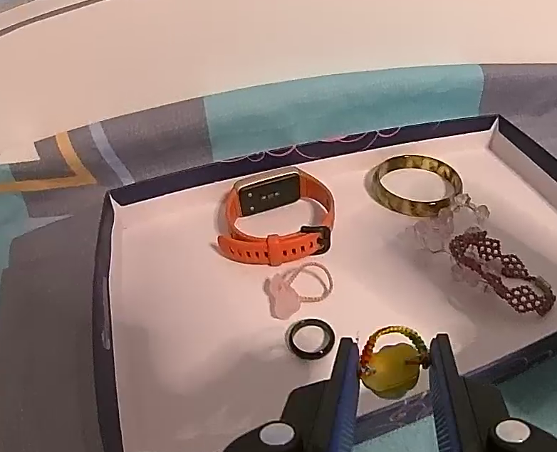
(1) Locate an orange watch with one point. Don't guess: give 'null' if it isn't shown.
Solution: [278, 214]
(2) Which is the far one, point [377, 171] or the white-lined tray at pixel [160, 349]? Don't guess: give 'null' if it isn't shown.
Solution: point [377, 171]
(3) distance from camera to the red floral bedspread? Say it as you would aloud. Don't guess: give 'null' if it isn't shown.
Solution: null
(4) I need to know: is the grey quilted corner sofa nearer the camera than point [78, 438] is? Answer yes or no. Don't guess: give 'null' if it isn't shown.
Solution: null
